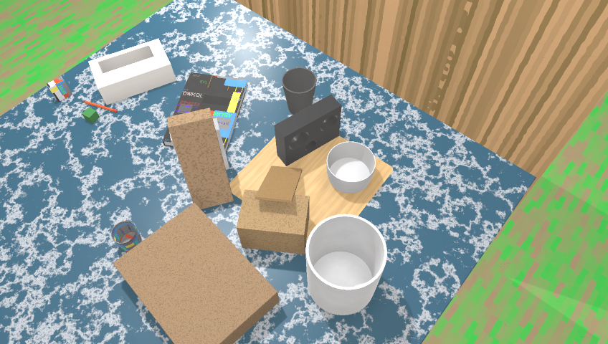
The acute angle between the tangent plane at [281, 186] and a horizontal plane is 39 deg.
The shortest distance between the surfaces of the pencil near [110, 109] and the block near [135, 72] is 0.008 m.
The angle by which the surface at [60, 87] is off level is 90 deg.
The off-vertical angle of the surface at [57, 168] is 90 deg.
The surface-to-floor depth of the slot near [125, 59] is 0.039 m.
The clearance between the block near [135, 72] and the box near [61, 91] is 0.068 m.
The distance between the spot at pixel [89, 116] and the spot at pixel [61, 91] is 0.118 m.
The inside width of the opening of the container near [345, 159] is 0.102 m.
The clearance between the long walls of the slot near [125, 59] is 0.045 m.
